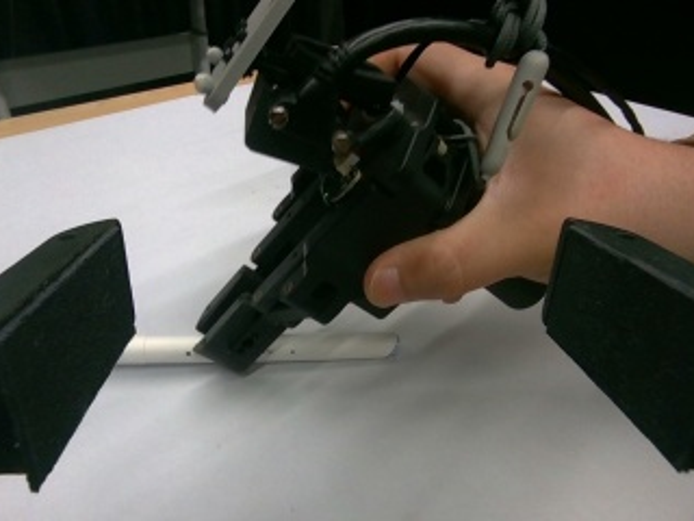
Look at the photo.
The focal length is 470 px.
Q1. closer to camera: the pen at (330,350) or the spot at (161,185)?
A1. The pen at (330,350).

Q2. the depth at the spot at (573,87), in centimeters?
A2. That's 17.6 centimeters.

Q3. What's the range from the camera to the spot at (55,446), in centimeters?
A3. Depth: 6.6 centimeters.

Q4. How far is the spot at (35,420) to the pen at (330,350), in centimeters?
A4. Straight line: 17.4 centimeters.

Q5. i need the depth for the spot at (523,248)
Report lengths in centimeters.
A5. Close to 15.3 centimeters.

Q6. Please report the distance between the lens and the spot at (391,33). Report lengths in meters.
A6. Approximately 0.142 meters.

